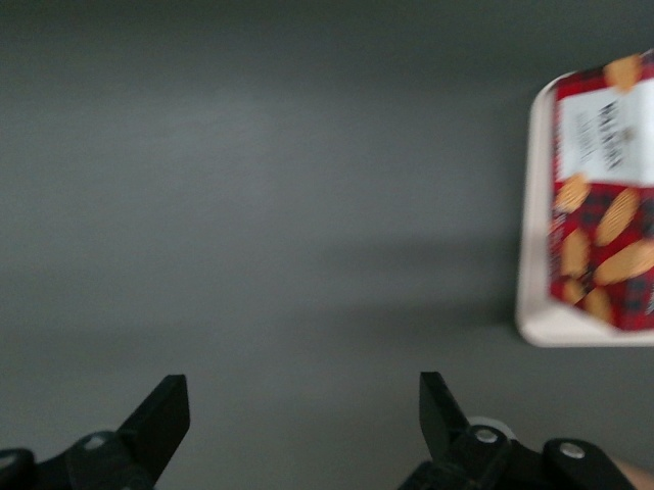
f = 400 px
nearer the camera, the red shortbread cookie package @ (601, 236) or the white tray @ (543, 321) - the red shortbread cookie package
